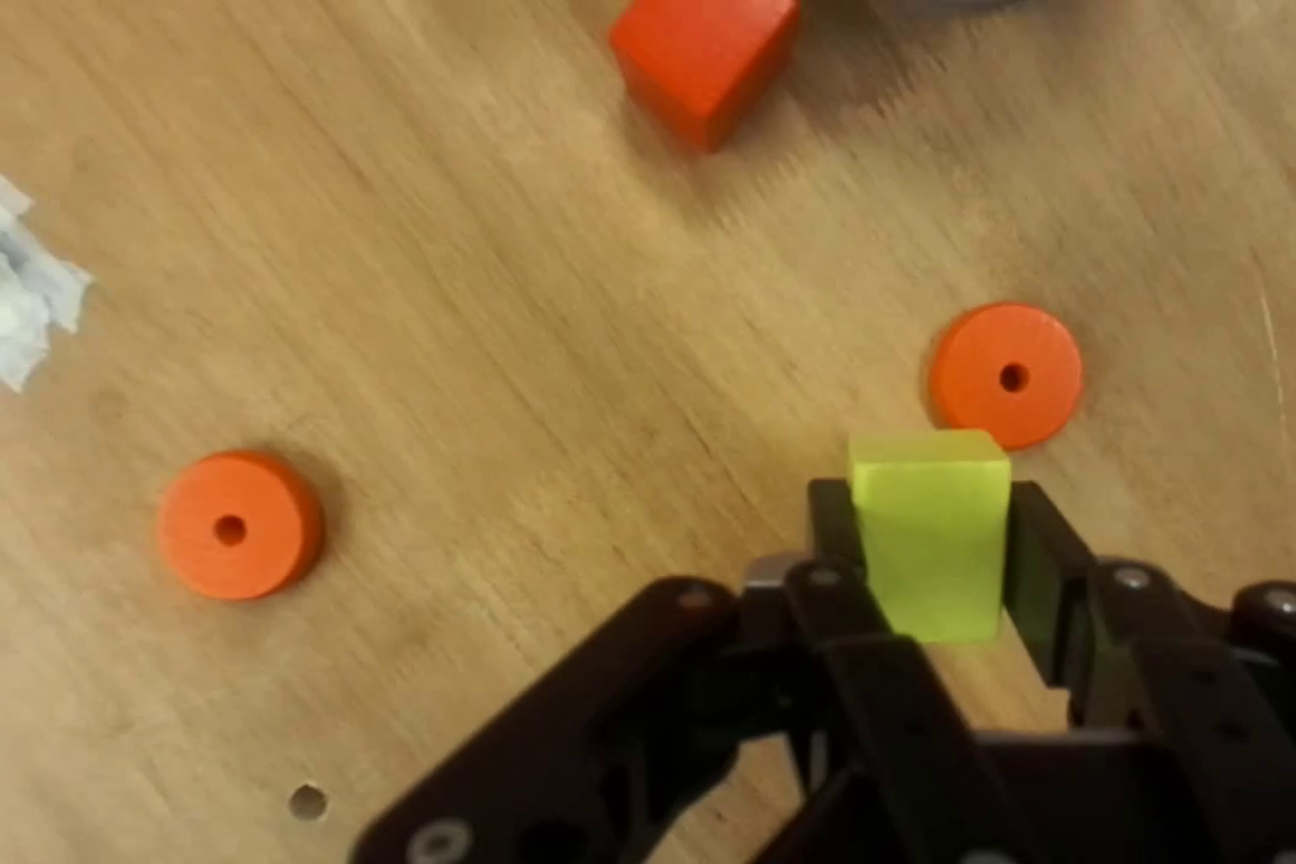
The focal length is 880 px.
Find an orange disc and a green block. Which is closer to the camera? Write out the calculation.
Orange disc: at (239, 520), depth ~ 22.0 cm
Green block: at (933, 475), depth ~ 15.4 cm
Depths: 15.4 < 22.0
Closer: green block
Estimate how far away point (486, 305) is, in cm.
22.3
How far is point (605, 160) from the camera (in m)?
0.22
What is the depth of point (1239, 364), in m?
0.23
